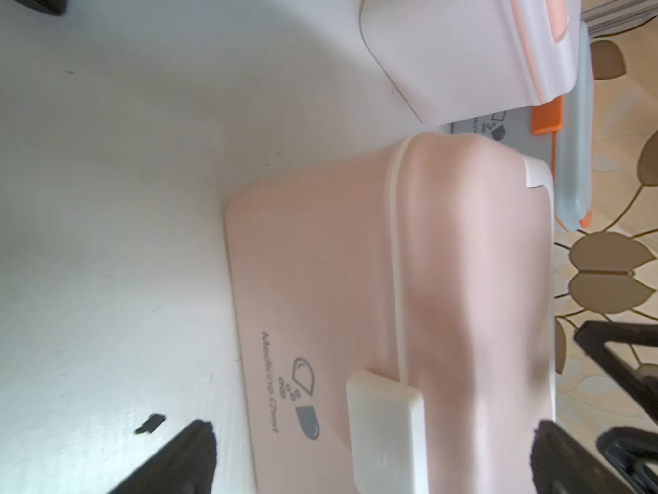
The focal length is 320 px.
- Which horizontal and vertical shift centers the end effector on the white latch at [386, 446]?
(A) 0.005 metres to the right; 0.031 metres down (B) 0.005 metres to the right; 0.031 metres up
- A
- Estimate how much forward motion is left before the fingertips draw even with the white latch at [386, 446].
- 0.018 metres
